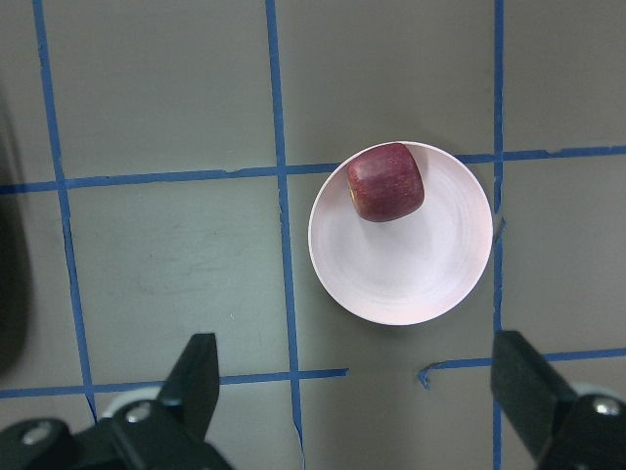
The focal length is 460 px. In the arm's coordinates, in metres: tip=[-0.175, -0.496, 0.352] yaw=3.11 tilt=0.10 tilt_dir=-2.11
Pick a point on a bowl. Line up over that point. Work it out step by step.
Bowl: at (401, 271)
Where the gripper would land: (323, 233)
Gap right in the image ≈ 0.088 m
Gap up in the image ≈ -0.046 m
Image right, in the arm's axes = (cos(yaw), sin(yaw)) = (cos(3.11), sin(3.11)) = (-1.000, 0.032)
Image up, in the arm's axes = (-sin(yaw), cos(yaw)) = (-0.032, -1.000)
Move = gap right × image right + gap up × image up = 0.088 × (-1.000, 0.032) + (-0.046) × (-0.032, -1.000) = (-0.087, 0.049) m
Goal = tip + move = (-0.175, -0.496) + (-0.087, 0.049) = (-0.262, -0.447) m
Distance to move = √((-0.087)² + 0.049²) = 0.100 m
Lined up before moving (within 0.02 m)? 0.100 ≥ 0.02, so no
